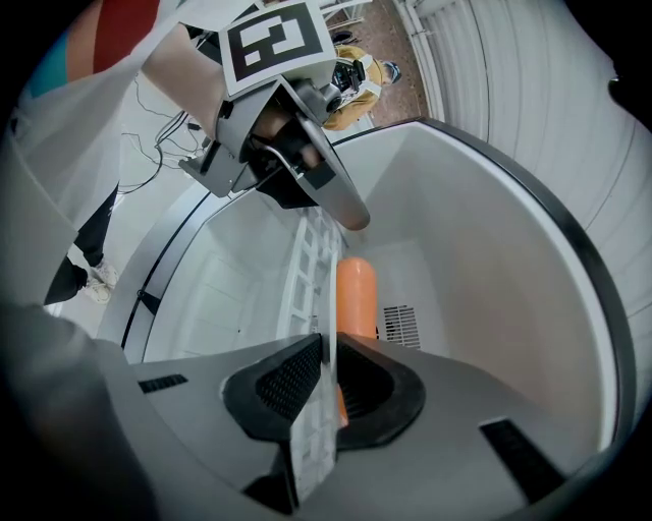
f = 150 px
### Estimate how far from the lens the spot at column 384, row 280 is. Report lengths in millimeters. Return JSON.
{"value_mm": 272}

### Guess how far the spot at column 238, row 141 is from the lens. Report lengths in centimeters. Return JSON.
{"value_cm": 8.4}

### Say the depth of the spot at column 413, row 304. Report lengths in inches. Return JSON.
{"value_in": 9.2}

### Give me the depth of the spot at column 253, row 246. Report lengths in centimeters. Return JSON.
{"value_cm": 31.7}

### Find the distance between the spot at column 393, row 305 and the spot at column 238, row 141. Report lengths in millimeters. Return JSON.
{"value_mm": 291}

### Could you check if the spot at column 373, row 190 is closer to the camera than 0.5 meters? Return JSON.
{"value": true}

